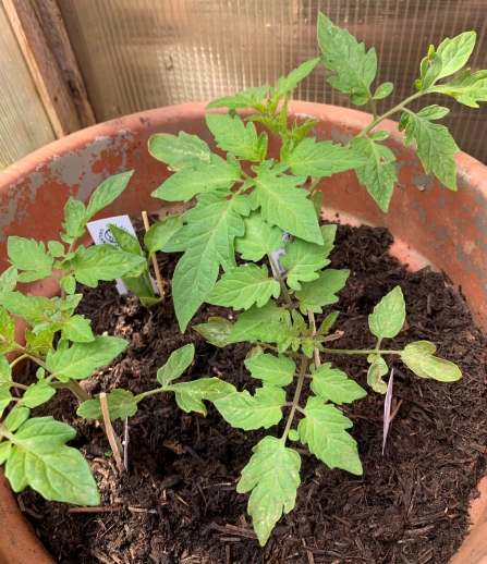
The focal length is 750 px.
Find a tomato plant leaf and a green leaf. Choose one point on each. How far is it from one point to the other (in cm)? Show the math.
Tomato plant leaf: at (270, 483), depth ≈ 40.2 cm
Green leaf: at (206, 250), depth ≈ 43.8 cm
Gap across the image ≈ 13.1 cm
Depth gap = 43.8 − 40.2 = 3.6 cm
Total distance = √(gap across the image² + depth gap²) = √(13.1² + 3.6²) = 13.6 cm
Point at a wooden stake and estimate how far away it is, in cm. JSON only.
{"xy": [154, 260], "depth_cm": 52.6}
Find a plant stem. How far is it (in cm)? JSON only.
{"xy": [296, 396], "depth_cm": 43.9}
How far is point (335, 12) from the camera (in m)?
0.616
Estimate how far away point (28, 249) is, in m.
0.443
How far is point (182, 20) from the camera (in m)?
0.650
